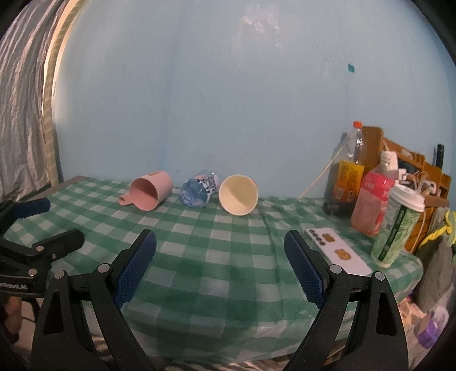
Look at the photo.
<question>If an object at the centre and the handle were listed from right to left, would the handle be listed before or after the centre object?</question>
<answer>after</answer>
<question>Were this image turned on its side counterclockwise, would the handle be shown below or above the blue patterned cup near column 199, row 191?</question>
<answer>below</answer>
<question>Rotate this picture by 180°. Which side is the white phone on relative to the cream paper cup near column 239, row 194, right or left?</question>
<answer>left</answer>
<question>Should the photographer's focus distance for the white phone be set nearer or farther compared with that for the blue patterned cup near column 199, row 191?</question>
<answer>nearer</answer>
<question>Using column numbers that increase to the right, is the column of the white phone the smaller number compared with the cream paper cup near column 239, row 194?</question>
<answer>no</answer>
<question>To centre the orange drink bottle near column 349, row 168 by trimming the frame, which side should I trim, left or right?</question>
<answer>left</answer>
